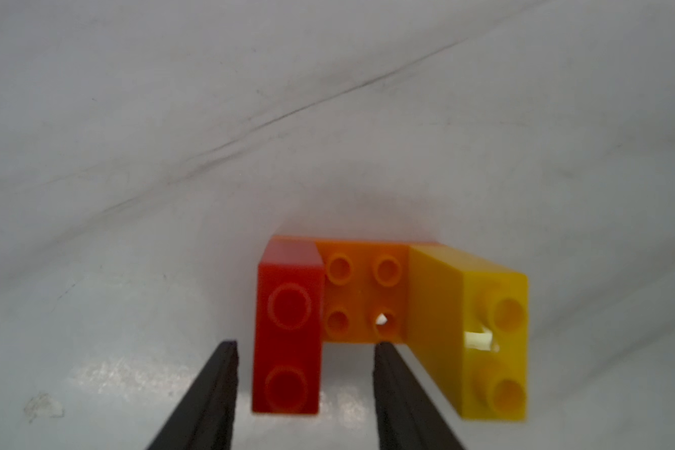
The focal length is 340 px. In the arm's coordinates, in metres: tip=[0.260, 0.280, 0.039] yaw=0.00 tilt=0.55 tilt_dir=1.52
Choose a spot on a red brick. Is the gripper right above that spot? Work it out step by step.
Red brick: at (288, 304)
Spot straight below the gripper: (306, 368)
Error right in the picture: about -0.004 m
Error up in the picture: about 0.023 m
Picture right, in the arm's axes = (cos(yaw), sin(yaw)) = (cos(0.00), sin(0.00)) = (1.000, 0.000)
Picture up, in the arm's axes = (-sin(yaw), cos(yaw)) = (0.000, 1.000)
Move = error right * picture right + error up * picture up = -0.004 * (1.000, 0.000) + 0.023 * (0.000, 1.000) = (-0.004, 0.023) m
Target = tip + move = (0.260, 0.280) + (-0.004, 0.023) = (0.256, 0.303) m
Distance to move = sqrt((-0.004)^2 + 0.023^2) = 0.023 m
Lined up (within 0.02 m)? 0.023 >= 0.02, so no
